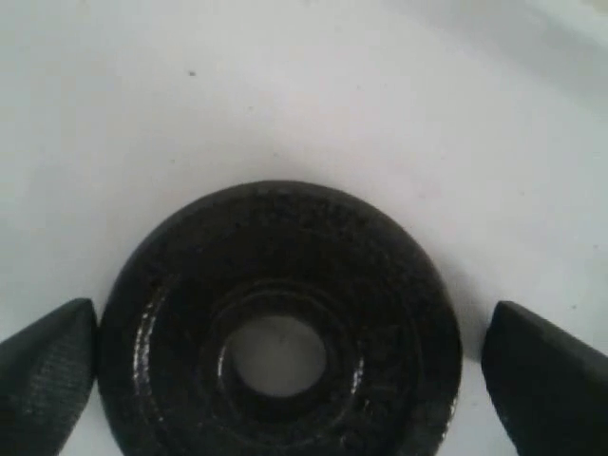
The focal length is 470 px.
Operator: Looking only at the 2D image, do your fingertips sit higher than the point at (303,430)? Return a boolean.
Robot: true
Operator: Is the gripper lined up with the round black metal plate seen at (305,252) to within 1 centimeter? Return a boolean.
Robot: false
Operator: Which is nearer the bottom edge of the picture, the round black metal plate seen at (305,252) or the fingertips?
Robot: the fingertips
